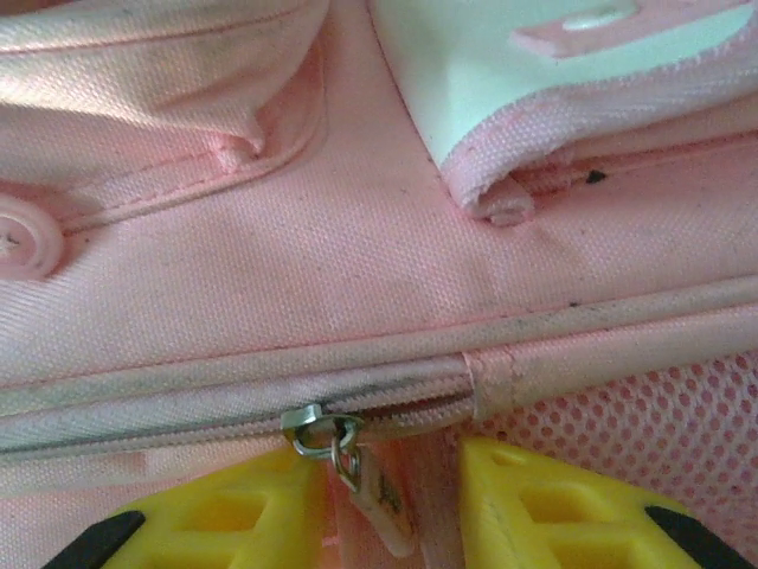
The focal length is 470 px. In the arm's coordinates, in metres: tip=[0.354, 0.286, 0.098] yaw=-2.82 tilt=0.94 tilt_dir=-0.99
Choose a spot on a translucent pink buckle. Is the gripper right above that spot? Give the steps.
Translucent pink buckle: at (30, 234)
Going straight down, the gripper lands at: (397, 464)
Offset right in the image ≈ -0.062 m
Offset up in the image ≈ 0.043 m
Image right, in the arm's axes = (cos(yaw), sin(yaw)) = (cos(-2.82), sin(-2.82)) = (-0.949, -0.316)
Image up, in the arm's axes = (-sin(yaw), cos(yaw)) = (0.316, -0.949)
Move = offset right · image right + offset up · image up = -0.062 · (-0.949, -0.316) + 0.043 · (0.316, -0.949) = (0.072, -0.021) m
Target = tip + move = (0.354, 0.286) + (0.072, -0.021) = (0.426, 0.265) m
Distance to move = √(0.072² + (-0.021)²) = 0.075 m
Lined up (within 0.02 m)? 0.075 ≥ 0.02, so no
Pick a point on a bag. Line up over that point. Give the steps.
Bag: at (238, 243)
Going straight down, the gripper lands at: (397, 464)
Offset right in the image ≈ -0.025 m
Offset up in the image ≈ 0.043 m
Image right, in the arm's axes = (cos(yaw), sin(yaw)) = (cos(-2.82), sin(-2.82)) = (-0.949, -0.316)
Image up, in the arm's axes = (-sin(yaw), cos(yaw)) = (0.316, -0.949)
Move = offset right · image right + offset up · image up = -0.025 · (-0.949, -0.316) + 0.043 · (0.316, -0.949) = (0.037, -0.033) m
Target = tip + move = (0.354, 0.286) + (0.037, -0.033) = (0.391, 0.253) m
Distance to move = √(0.037² + (-0.033)²) = 0.050 m
Lined up before moving (within 0.02 m)? 0.050 ≥ 0.02, so no
